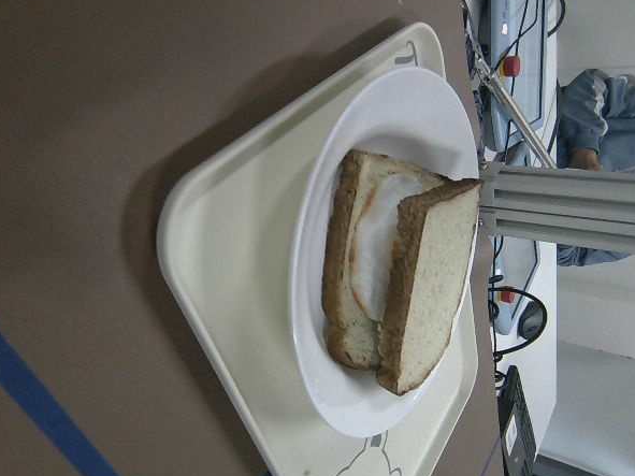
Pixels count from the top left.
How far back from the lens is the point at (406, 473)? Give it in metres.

0.455

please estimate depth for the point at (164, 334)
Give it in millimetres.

221

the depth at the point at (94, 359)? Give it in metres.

0.196

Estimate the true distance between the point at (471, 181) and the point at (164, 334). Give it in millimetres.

222

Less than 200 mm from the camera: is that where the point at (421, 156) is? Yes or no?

No.

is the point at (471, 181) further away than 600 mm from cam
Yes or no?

No.

